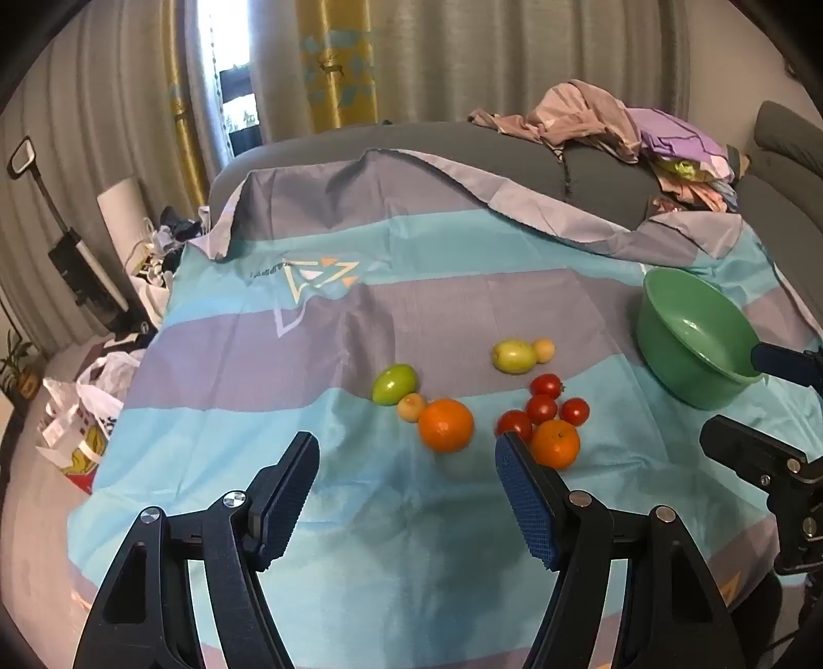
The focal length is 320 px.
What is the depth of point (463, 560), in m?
0.186
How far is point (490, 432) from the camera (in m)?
0.271
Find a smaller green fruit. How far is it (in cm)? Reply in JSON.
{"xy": [395, 382], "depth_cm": 28.6}
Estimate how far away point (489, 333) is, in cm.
35.6
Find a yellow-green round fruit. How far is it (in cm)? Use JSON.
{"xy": [513, 356], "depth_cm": 30.0}
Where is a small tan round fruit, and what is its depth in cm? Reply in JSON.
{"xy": [410, 407], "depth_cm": 27.3}
